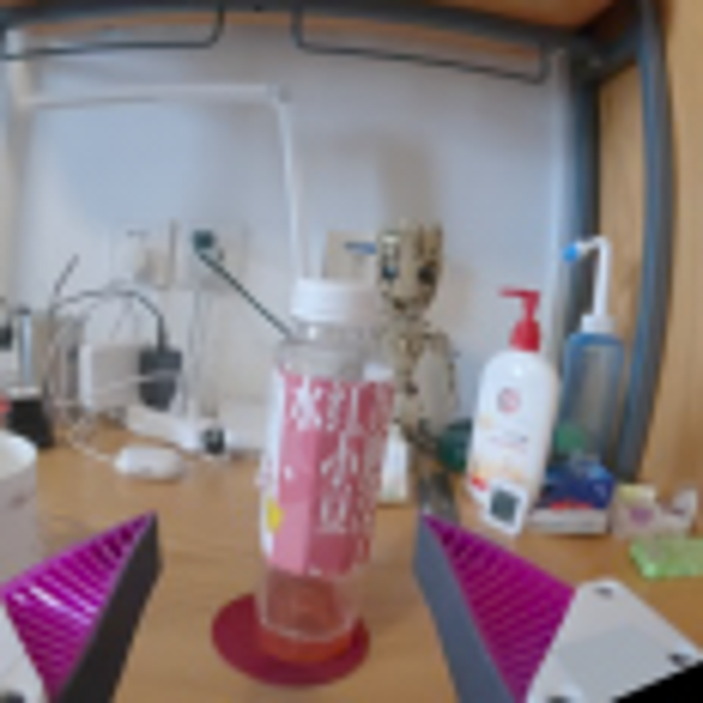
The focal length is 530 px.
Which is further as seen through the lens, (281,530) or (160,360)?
(160,360)

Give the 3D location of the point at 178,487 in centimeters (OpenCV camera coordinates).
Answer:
(-14.4, 11.8, 42.5)

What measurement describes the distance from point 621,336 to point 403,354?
0.26 m

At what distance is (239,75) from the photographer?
58.6 centimetres

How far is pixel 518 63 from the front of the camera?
23.06 inches

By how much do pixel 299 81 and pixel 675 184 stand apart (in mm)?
454

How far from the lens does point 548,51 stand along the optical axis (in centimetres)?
50.8

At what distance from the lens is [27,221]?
23.45 inches

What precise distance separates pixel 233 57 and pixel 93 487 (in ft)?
1.72

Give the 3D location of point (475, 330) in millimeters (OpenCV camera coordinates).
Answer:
(157, -25, 655)

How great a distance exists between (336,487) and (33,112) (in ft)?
2.19

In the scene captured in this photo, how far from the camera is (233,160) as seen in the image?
60.3 centimetres

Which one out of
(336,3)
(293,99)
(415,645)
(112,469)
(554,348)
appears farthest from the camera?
(554,348)

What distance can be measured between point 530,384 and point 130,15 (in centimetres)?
57.9

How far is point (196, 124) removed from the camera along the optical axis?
1.943 feet

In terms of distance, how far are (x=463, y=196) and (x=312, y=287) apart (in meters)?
0.47

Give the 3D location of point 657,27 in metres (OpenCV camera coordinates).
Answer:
(0.341, -0.326, 0.405)

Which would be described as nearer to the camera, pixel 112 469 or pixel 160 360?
pixel 112 469

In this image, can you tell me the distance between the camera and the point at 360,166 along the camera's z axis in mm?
615

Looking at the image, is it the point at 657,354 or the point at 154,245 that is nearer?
the point at 657,354

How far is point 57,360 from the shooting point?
501mm

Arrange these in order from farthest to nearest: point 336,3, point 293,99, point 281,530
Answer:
1. point 293,99
2. point 336,3
3. point 281,530

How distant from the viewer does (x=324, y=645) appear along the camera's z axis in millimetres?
236
